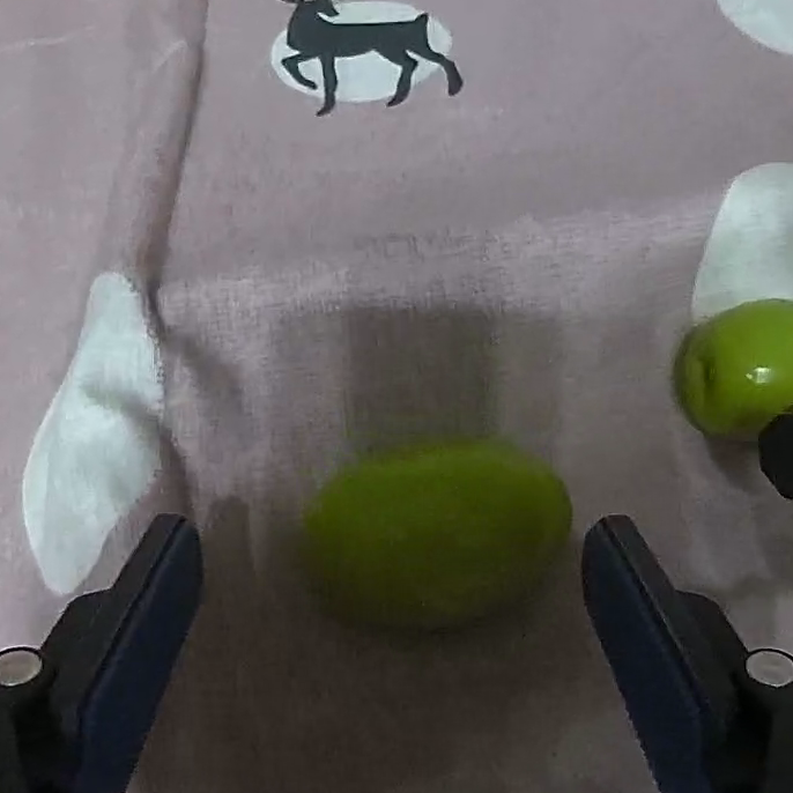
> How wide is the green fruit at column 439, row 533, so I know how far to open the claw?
3.4 cm
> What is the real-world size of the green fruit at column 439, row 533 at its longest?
5.1 cm
